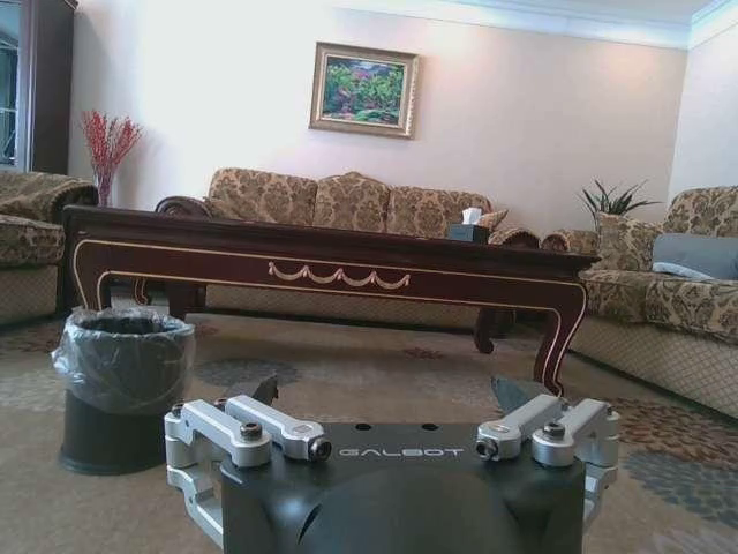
Prompt: Camera distance of the table located at (346,271)? Reply in plain English.
Response: The table located at (346,271) sits about 145 centimetres away.

Prompt: Distance between the framed painting located at (363,90) and the point at (715,425) please
Reply in plain English.
Response: Just about 304 centimetres.

Prompt: Estimate how far the table located at (346,271) lies from the tissue box located at (469,229) in the physical scene. Reply in plain English.
Response: It comes to 61 centimetres.

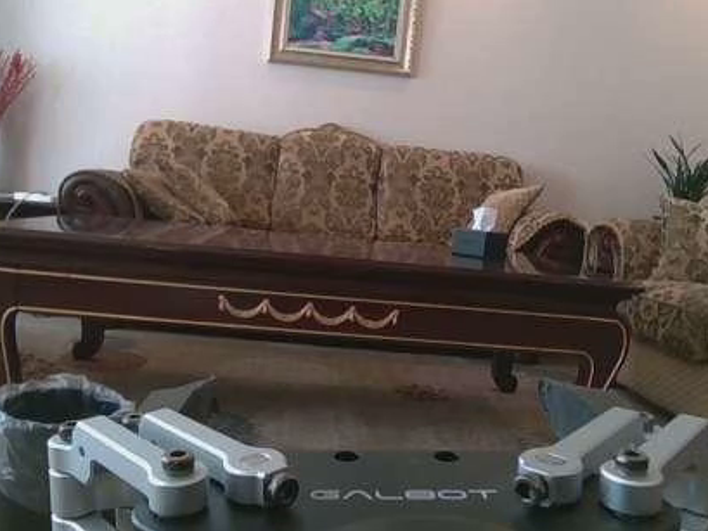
Prompt: Camera distance of the point at (418,332)? Reply in plain English.
Response: The point at (418,332) sits about 174 centimetres away.

Prompt: Distance between the table located at (305,286) and the bin located at (35,466) please
Reply in plain English.
Response: Just about 78 centimetres.

Prompt: Estimate how far the point at (251,379) lies from the point at (331,215) in the physical scene. Reply in plain English.
Response: It comes to 131 centimetres.

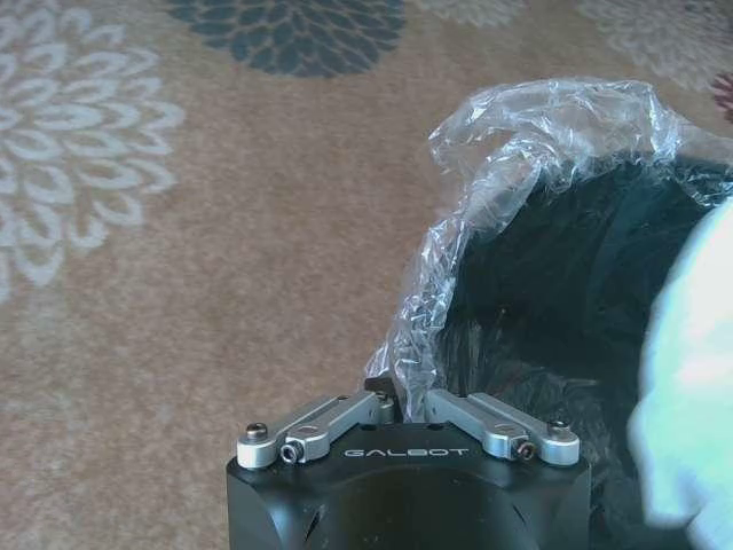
Prompt: Camera distance of the point at (646,218)? Reply in plain English.
Response: The point at (646,218) sits about 21 centimetres away.

Prompt: Distance between the point at (101,434) and the point at (45,517) please
Reply in plain English.
Response: Just about 7 centimetres.

Prompt: Estimate how far the point at (621,133) lies from the point at (646,218) in the physical scene. Reply in plain English.
Response: It comes to 5 centimetres.

